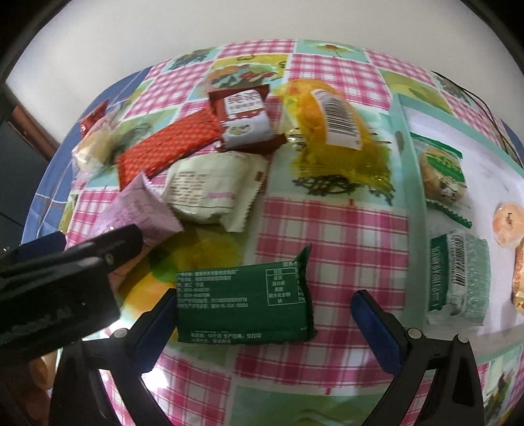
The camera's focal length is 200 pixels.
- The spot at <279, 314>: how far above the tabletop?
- ~2.4cm
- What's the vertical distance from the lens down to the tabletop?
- ~12.3cm
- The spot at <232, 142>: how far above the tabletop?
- ~2.2cm
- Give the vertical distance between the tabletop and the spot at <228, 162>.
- ~2.0cm
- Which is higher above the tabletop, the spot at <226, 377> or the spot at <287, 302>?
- the spot at <287, 302>
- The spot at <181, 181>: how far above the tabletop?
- ~1.7cm
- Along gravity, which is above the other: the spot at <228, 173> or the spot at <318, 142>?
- the spot at <318, 142>
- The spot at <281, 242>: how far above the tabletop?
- ~0.0cm
